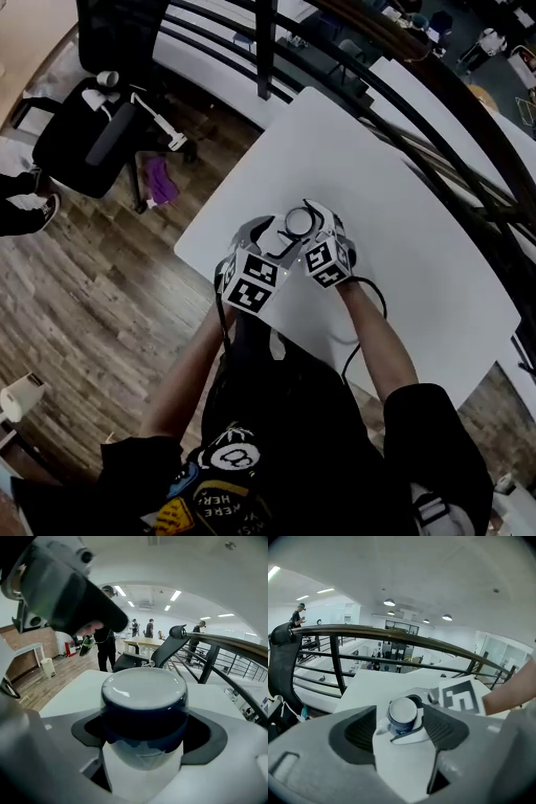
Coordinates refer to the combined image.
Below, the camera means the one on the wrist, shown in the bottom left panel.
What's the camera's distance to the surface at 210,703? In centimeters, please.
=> About 17.0 cm.
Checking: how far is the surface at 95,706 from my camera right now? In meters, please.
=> The surface at 95,706 sits about 0.182 m away.
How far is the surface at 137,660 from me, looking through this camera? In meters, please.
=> I'd estimate 0.704 m.
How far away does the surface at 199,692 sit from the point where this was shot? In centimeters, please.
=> Estimated at 21.8 cm.
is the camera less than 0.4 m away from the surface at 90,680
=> Yes
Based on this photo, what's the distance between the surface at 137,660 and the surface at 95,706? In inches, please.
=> Best guess: 22.2 in.
